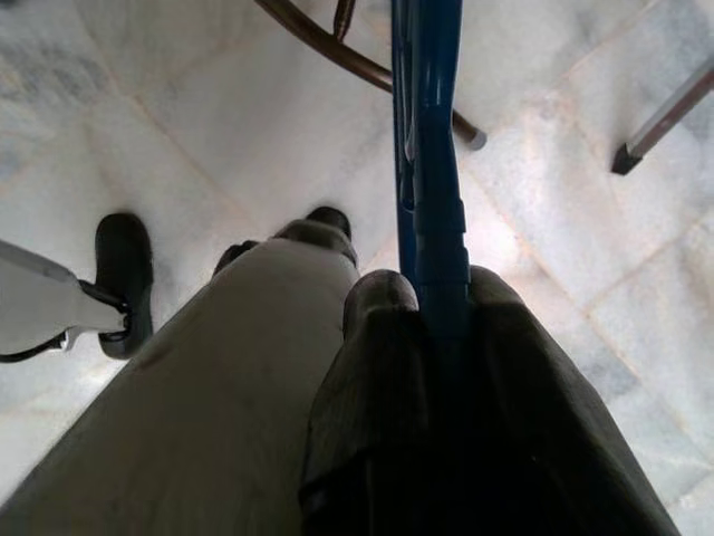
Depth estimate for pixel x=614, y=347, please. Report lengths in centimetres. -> 62.3cm, roughly.
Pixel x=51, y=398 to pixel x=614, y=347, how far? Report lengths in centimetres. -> Roughly 75.2cm in a straight line.
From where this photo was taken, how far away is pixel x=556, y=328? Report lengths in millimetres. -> About 612mm.
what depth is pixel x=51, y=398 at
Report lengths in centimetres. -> Looks like 58.3cm.
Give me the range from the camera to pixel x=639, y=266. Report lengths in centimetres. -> Approximately 61.0cm.
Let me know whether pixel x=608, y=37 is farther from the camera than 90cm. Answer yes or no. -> No
